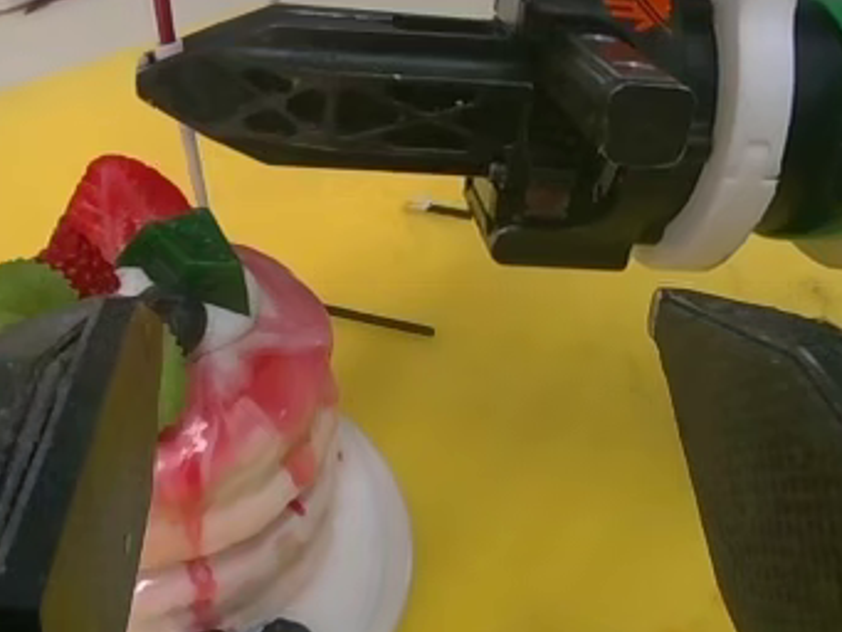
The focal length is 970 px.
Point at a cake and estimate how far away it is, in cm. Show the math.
Location: (250, 453)
Opposite edges: (102, 160), (269, 621)
Span in the image = sqrt((269 - 102)^2 + (621 - 160)^2) = 490 px
True span: about 9.9 cm
Depth = focal length * true span / span in the image = 970 * 9.9 / 490 = 19.6 cm
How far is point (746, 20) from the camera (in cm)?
16.5
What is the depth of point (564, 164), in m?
0.182
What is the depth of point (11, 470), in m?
0.064
